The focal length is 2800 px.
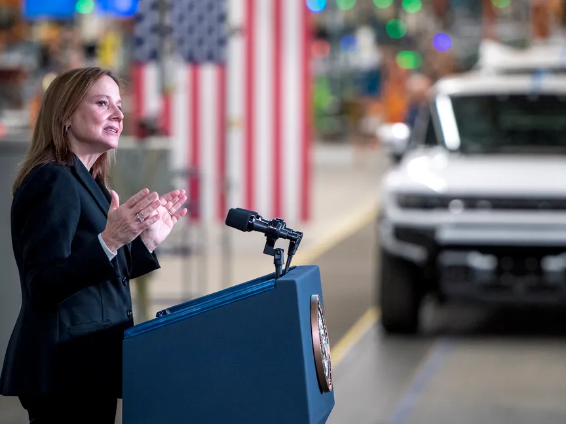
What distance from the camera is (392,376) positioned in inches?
659

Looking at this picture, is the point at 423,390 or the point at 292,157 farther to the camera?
the point at 292,157

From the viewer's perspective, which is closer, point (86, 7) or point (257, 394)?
point (257, 394)

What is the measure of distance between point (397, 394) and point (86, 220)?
9.37 m

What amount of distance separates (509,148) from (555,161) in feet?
2.35

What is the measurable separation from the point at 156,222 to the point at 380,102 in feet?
205

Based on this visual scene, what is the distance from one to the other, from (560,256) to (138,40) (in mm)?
4869

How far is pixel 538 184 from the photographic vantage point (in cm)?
1803

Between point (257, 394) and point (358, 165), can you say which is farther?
point (358, 165)

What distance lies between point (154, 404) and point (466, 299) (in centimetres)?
1215

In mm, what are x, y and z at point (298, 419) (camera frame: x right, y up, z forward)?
(34, -455, 6153)

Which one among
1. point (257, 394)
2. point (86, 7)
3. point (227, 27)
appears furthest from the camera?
point (86, 7)

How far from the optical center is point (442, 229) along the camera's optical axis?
18.0 m

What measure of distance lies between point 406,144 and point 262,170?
38.7ft

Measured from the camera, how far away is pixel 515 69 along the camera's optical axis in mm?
24028

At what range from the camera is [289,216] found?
109 feet

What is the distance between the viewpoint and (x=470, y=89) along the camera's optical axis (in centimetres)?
2055

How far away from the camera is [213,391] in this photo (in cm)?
625

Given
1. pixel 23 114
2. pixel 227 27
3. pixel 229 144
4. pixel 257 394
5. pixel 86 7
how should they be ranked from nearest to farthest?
pixel 257 394
pixel 227 27
pixel 229 144
pixel 23 114
pixel 86 7

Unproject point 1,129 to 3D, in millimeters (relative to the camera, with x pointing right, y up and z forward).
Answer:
(-2695, 787, 26854)

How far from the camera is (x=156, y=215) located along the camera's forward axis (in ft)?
20.7

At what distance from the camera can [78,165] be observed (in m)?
6.58

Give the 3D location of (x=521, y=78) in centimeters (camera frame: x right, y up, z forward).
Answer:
(181, 101, 2130)
